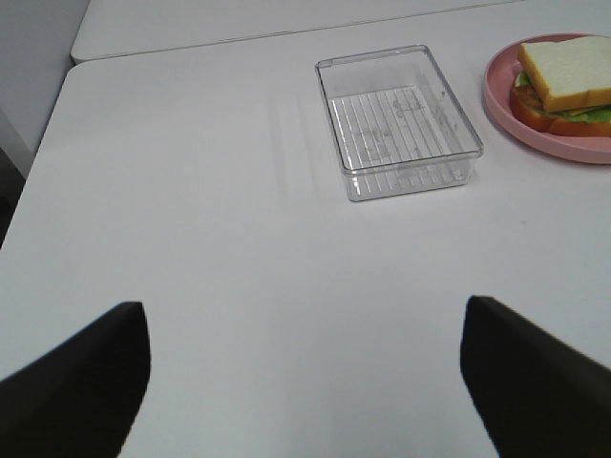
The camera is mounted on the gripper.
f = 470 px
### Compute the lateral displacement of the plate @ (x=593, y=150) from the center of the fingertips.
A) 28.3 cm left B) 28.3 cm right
B) 28.3 cm right

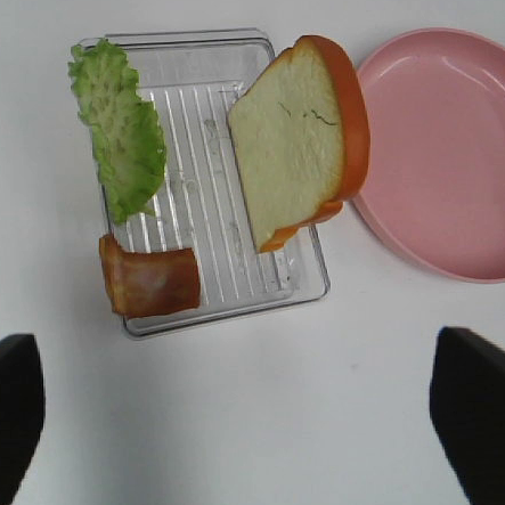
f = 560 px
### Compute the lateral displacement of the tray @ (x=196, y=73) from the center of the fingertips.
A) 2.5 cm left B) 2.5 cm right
A) 2.5 cm left

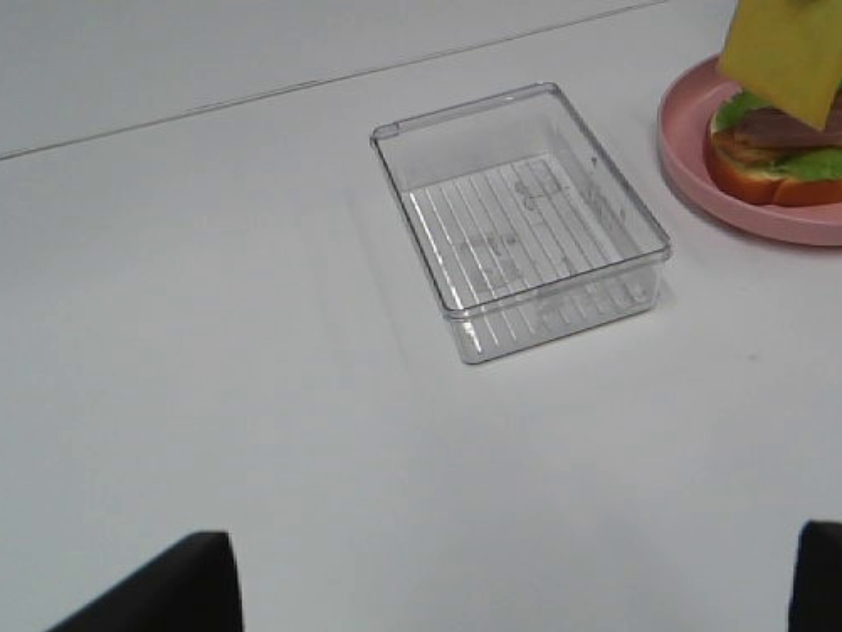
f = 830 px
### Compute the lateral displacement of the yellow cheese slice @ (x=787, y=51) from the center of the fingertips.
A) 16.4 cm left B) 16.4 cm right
B) 16.4 cm right

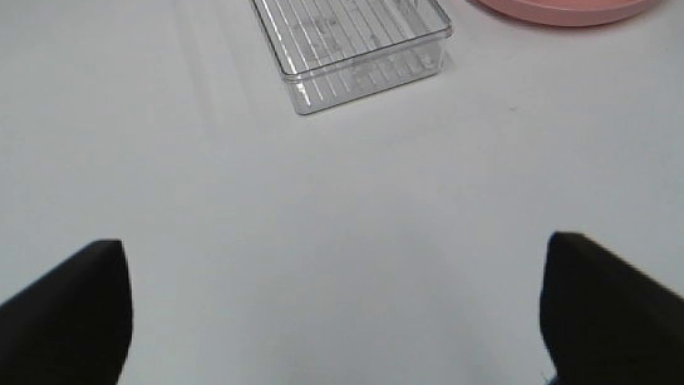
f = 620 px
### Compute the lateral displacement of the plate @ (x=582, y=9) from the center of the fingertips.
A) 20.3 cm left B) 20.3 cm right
B) 20.3 cm right

